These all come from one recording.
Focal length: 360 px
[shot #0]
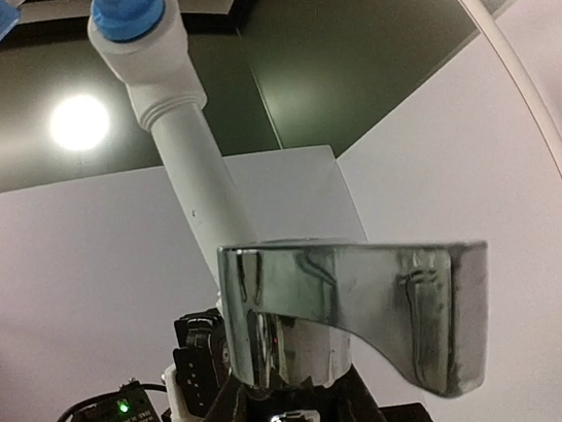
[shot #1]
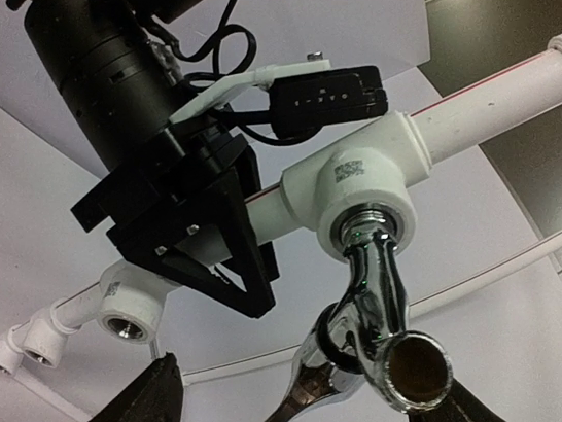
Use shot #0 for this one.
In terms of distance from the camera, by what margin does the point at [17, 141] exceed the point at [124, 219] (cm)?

23.3 centimeters

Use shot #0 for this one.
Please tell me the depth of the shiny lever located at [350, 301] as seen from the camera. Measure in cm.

6.2 centimeters

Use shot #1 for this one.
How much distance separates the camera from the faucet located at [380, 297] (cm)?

9.6 centimeters

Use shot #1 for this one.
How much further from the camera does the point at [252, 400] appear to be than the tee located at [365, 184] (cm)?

56.5 centimeters

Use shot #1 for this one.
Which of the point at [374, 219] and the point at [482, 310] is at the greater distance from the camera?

the point at [482, 310]

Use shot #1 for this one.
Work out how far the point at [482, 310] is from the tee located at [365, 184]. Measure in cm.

62.6 centimeters

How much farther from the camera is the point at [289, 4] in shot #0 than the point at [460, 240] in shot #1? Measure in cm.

46.4 centimeters

